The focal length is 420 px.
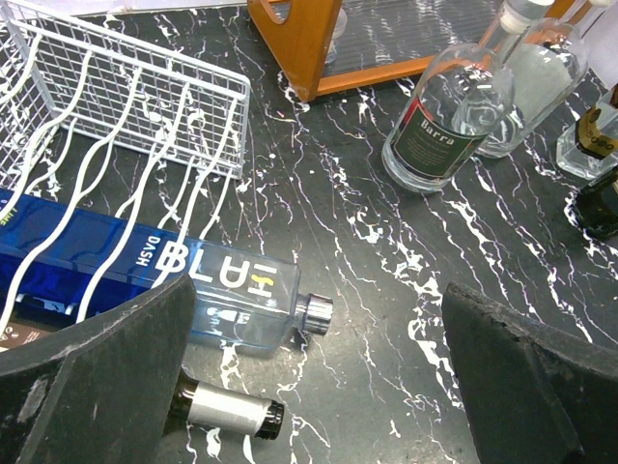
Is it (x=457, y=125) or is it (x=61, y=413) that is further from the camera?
(x=457, y=125)

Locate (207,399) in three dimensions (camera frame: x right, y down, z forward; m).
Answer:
(-0.074, 0.123, 0.306)

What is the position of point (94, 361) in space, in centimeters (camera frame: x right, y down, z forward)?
(-4.4, 2.6, 8.6)

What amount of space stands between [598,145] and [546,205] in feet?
0.323

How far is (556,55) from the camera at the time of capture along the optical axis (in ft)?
1.413

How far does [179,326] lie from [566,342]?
110mm

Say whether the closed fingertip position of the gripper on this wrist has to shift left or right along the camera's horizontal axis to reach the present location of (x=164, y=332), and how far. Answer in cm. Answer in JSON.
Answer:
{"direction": "left", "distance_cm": 4.5}

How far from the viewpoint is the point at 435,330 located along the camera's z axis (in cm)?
42.8

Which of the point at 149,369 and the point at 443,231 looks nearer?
the point at 149,369

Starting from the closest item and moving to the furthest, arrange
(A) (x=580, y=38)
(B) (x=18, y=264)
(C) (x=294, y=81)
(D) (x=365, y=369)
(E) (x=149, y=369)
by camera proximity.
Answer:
(E) (x=149, y=369)
(B) (x=18, y=264)
(D) (x=365, y=369)
(A) (x=580, y=38)
(C) (x=294, y=81)

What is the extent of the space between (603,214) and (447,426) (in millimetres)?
333

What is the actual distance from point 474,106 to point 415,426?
303mm

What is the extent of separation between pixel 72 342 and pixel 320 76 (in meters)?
0.452

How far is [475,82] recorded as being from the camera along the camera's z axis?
378 millimetres

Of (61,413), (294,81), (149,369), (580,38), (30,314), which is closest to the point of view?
(61,413)

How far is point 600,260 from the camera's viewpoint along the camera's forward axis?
1.682ft

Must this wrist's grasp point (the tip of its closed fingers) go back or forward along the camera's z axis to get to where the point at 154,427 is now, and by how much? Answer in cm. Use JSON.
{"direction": "back", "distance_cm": 3.2}

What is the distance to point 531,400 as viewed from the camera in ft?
0.275

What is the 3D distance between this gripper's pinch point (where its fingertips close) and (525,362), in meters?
0.077

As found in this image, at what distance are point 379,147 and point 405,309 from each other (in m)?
0.208

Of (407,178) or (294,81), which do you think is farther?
(294,81)

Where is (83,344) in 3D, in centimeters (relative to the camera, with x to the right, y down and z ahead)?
(-4.6, 2.3, 8.6)

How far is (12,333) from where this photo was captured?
0.281 metres

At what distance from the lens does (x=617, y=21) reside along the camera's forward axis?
2.241ft

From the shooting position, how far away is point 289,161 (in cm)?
48.6

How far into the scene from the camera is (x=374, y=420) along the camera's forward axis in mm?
377

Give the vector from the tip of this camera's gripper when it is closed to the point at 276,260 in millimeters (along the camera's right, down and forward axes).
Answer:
(-29, 5, 208)
